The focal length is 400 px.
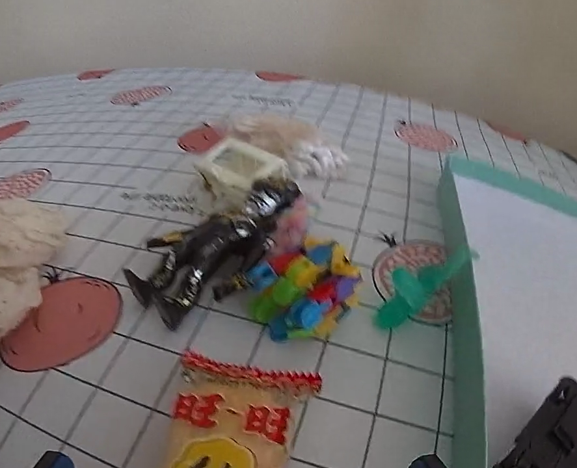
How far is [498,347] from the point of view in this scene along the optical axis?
0.589 feet

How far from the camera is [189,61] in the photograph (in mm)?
582

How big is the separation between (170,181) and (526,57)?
1.584 feet

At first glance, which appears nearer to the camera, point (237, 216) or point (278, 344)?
point (278, 344)

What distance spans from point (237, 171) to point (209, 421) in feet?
0.54

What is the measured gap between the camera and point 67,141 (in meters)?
0.35

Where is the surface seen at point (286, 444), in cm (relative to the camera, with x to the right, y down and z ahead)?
(0.1, 6.8, 11.8)

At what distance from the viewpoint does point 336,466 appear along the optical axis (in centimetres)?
13.1

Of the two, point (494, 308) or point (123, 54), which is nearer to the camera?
point (494, 308)

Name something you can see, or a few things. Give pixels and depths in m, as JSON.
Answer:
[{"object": "toy car", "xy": [550, 459], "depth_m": 0.110}, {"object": "tray", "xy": [468, 400], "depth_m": 0.139}]

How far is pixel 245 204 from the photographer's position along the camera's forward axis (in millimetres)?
205

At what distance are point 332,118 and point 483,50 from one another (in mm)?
267

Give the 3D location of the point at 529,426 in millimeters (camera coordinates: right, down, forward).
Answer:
(96, 65, 121)

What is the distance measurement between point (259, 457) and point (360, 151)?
275 millimetres

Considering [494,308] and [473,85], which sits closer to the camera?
[494,308]

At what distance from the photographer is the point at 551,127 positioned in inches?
18.48

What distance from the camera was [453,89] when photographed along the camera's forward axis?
0.50 meters

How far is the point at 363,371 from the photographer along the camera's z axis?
0.545ft
